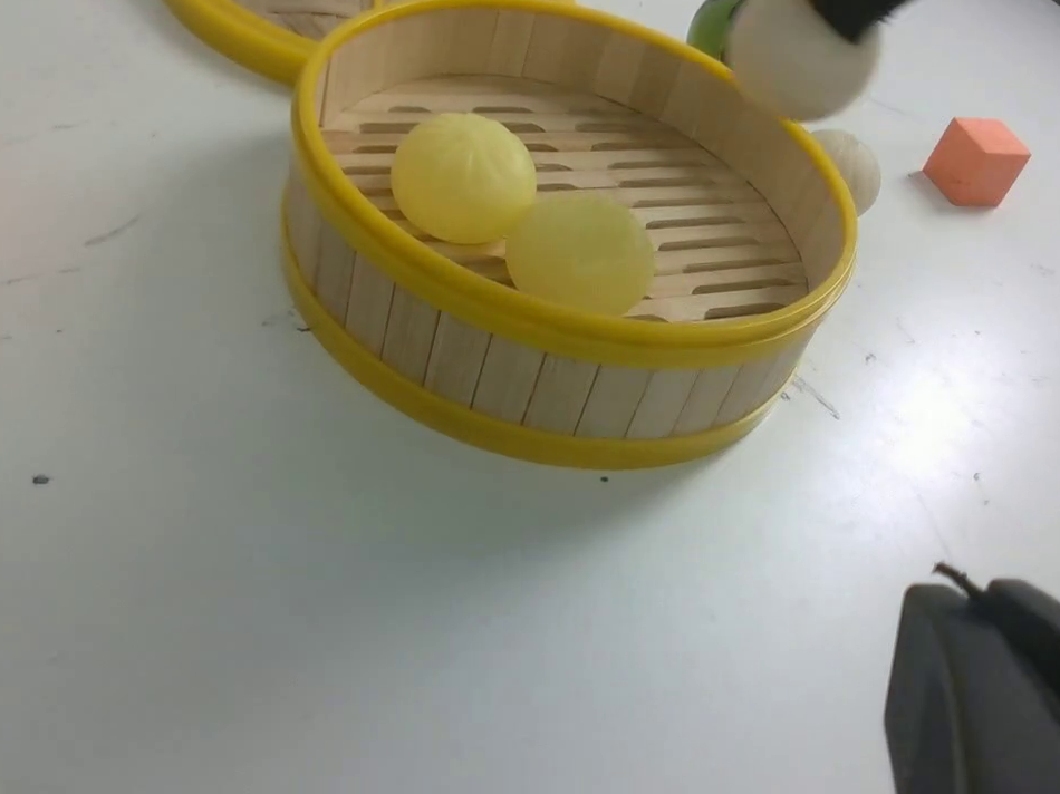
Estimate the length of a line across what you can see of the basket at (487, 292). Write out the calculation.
True span ≈ 19.3 cm
Opposite edges: (294, 155), (823, 315)
Span in the image = sqrt((823 - 294)^2 + (315 - 155)^2) = 553 px
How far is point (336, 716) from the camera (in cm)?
27.3
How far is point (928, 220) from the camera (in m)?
0.579
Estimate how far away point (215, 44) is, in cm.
47.3
